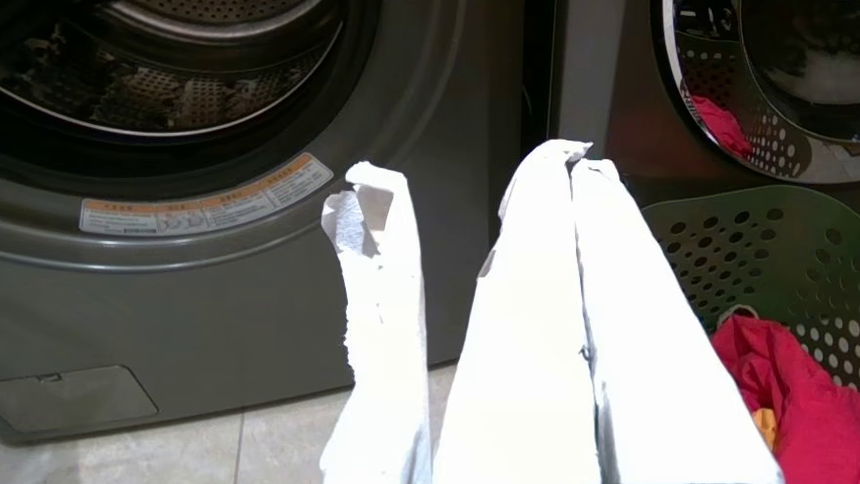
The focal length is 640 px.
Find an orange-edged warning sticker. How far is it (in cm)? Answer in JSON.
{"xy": [214, 212], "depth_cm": 63.9}
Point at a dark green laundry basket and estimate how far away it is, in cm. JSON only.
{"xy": [773, 249], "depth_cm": 75.0}
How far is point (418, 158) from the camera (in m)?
0.63
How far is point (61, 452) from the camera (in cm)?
79.1
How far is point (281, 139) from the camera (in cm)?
61.0
